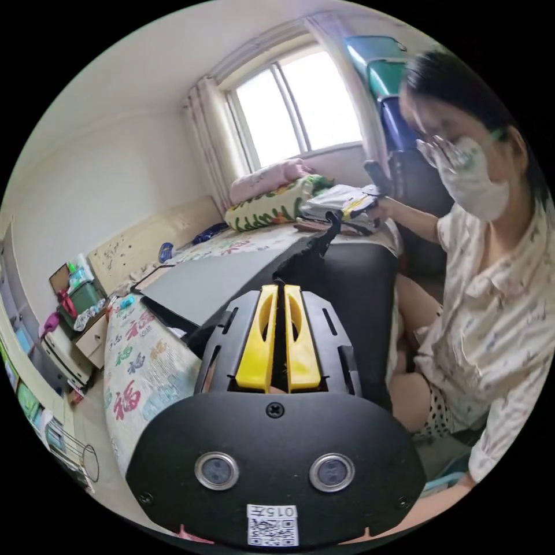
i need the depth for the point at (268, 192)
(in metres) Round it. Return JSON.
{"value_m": 2.63}
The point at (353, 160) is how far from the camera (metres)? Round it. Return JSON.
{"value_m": 2.35}
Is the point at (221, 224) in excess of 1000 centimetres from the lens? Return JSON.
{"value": false}
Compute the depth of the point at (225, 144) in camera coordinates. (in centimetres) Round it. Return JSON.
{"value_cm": 312}
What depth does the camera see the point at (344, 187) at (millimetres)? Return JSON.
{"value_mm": 1746}
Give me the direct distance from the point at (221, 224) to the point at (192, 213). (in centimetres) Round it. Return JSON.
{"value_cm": 96}
